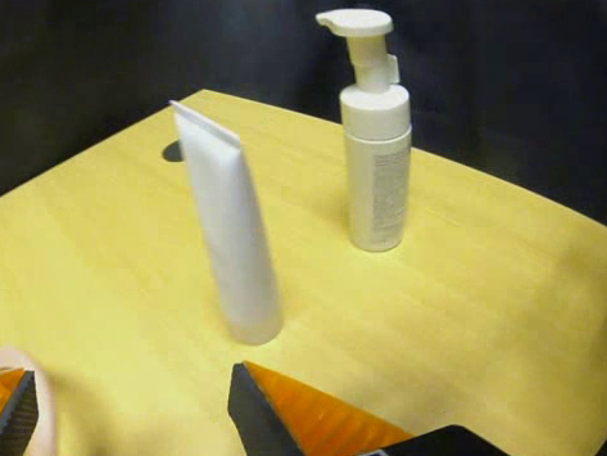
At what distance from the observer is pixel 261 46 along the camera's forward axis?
1.974 ft

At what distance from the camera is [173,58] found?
51.3 centimetres

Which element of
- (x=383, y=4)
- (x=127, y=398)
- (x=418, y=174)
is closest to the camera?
(x=127, y=398)

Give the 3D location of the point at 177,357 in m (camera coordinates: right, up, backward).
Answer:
(-0.077, -0.099, -0.249)

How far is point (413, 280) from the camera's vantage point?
0.976 feet

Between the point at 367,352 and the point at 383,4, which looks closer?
the point at 367,352

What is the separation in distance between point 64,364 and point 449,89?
0.774 m

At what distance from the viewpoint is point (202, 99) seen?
0.559 m

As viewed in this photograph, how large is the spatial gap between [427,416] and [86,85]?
1.743 ft

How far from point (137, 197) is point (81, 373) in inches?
8.59

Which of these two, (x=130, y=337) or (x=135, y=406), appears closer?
(x=135, y=406)

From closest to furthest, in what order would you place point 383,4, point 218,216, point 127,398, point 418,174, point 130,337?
point 218,216
point 127,398
point 130,337
point 418,174
point 383,4

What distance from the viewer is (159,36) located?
1.572 feet

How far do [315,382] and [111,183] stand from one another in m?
0.324

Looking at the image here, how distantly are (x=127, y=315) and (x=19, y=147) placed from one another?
314 mm

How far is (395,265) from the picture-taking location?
310mm

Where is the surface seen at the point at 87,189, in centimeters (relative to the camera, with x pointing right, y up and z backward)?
(-23.6, 4.8, -40.1)

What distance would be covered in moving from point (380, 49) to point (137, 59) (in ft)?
1.304

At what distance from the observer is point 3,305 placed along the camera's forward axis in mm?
276

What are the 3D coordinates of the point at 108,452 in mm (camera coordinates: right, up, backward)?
(-98, -157, -190)

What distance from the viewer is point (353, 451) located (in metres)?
0.091

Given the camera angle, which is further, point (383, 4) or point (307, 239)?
point (383, 4)

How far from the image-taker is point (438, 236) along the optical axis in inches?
12.99
